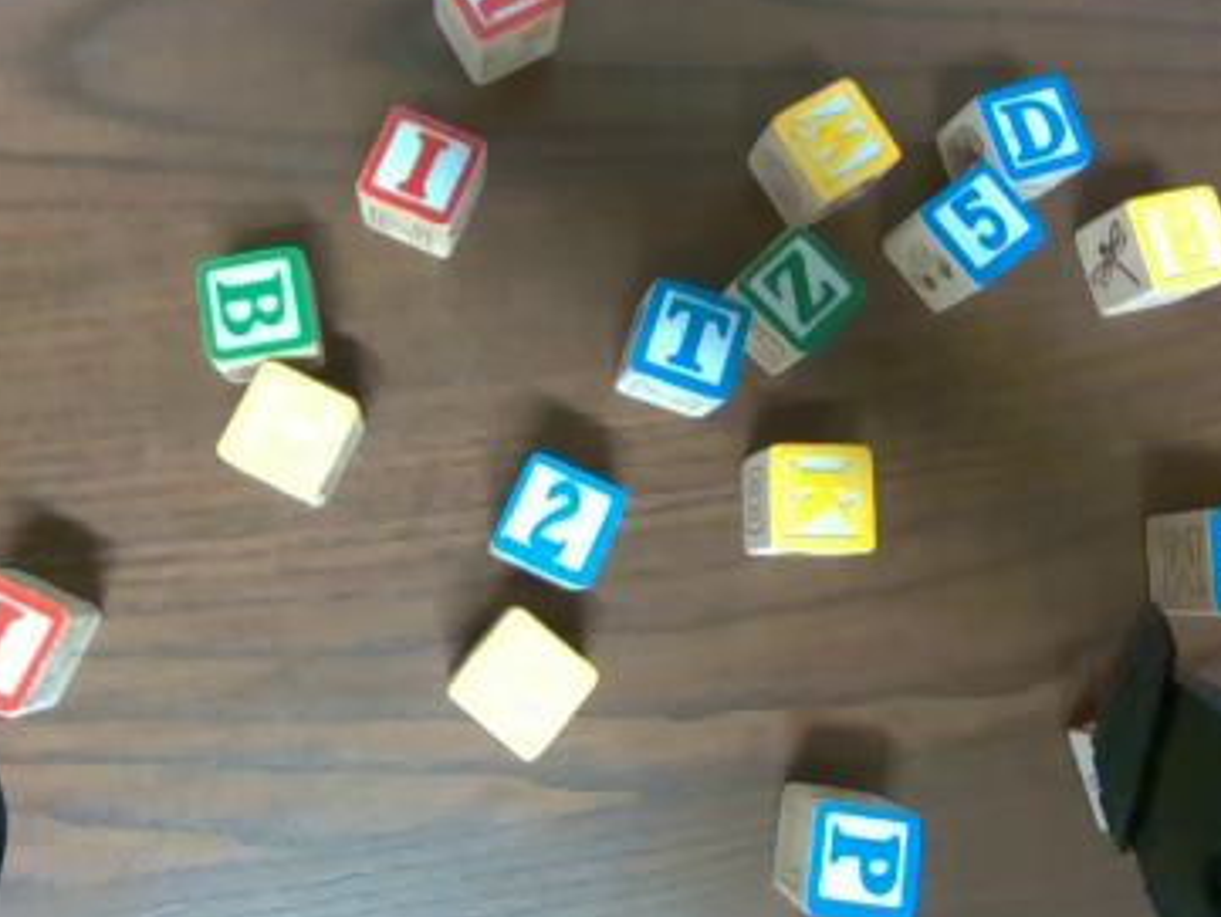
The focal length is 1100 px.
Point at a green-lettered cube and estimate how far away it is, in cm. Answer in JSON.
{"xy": [251, 285], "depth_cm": 31.0}
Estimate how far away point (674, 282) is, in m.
0.321
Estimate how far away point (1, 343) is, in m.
0.331
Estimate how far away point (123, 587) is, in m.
0.321
